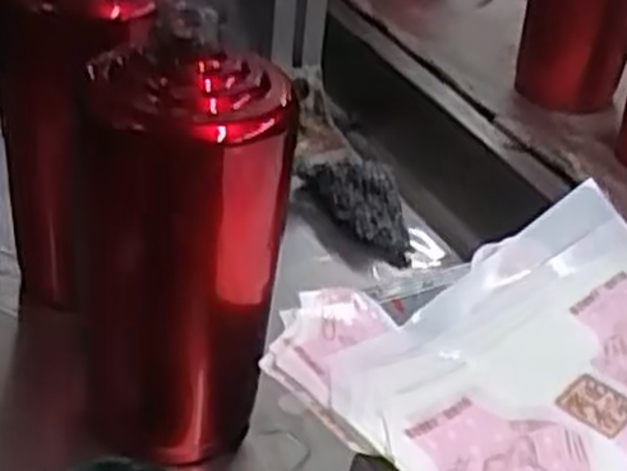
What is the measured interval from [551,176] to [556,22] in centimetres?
14.0

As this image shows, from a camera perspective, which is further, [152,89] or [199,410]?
[199,410]

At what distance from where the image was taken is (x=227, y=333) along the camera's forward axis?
0.421 metres

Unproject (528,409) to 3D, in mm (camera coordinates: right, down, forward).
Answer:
(92, 74, 421)

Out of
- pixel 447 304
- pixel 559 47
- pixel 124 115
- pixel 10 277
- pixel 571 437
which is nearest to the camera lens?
pixel 124 115

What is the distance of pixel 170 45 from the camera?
0.370 metres

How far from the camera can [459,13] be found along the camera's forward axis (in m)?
0.935

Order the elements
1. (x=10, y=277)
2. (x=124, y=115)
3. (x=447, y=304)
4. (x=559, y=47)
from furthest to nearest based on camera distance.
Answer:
(x=559, y=47) → (x=10, y=277) → (x=447, y=304) → (x=124, y=115)

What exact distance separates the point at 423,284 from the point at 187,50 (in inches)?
6.62

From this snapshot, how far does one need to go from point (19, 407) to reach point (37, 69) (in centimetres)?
23.3

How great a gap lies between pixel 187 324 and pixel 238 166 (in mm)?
81

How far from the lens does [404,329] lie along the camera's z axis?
44.5 centimetres

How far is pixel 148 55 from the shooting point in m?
0.383

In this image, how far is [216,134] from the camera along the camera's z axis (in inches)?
14.04

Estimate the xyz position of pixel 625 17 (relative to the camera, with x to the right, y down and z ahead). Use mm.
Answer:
(226, -158, 715)

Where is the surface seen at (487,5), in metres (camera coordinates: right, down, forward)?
(0.166, -0.219, 0.949)

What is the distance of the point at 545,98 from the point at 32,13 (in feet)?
1.435

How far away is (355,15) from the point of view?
0.770 m

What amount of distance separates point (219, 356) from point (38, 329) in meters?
0.153

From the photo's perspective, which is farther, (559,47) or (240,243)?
(559,47)

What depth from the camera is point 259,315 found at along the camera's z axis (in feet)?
1.376

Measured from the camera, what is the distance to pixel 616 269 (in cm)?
50.4

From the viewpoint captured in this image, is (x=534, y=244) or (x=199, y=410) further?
(x=534, y=244)
